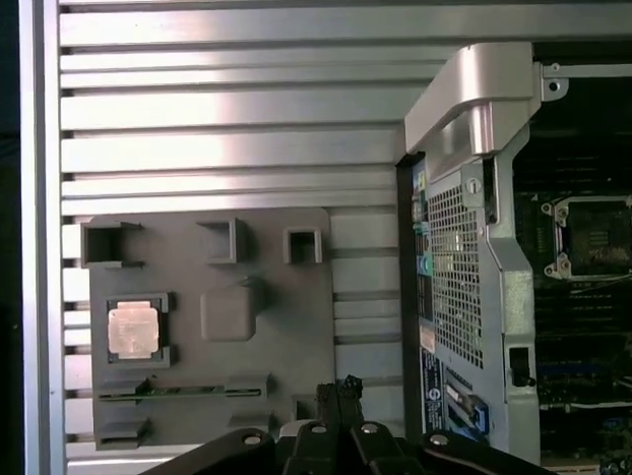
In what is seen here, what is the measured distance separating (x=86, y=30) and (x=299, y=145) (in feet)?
0.743

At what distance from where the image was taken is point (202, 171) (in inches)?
14.58

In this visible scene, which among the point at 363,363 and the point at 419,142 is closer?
the point at 419,142

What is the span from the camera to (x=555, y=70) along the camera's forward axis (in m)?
0.209

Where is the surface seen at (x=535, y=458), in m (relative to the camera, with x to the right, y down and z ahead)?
(0.110, 0.110, 0.199)

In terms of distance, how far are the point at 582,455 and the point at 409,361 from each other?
170mm

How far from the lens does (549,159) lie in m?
0.358

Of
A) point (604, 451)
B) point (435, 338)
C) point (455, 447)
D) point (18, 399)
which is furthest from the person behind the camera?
point (18, 399)

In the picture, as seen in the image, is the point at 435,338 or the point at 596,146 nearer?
the point at 435,338

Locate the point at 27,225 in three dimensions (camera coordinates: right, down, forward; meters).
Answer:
(-0.264, -0.011, 0.362)

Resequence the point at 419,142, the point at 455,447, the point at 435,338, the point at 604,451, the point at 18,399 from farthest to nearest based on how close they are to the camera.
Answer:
the point at 18,399 → the point at 604,451 → the point at 435,338 → the point at 419,142 → the point at 455,447

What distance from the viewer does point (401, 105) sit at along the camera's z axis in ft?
1.233

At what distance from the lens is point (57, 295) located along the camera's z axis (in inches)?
14.20

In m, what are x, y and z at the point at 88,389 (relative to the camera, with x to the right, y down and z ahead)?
(-0.207, 0.138, 0.360)

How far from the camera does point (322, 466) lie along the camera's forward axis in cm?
9.0

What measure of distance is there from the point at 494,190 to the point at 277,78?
0.236 meters

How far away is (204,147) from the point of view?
1.215 ft

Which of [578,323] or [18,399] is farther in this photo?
[18,399]

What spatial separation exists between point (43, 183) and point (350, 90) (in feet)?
0.977

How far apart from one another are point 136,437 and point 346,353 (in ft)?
0.633

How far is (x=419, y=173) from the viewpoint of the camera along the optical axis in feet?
1.101

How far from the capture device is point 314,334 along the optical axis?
36.0cm

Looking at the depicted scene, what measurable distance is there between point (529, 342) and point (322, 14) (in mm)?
331
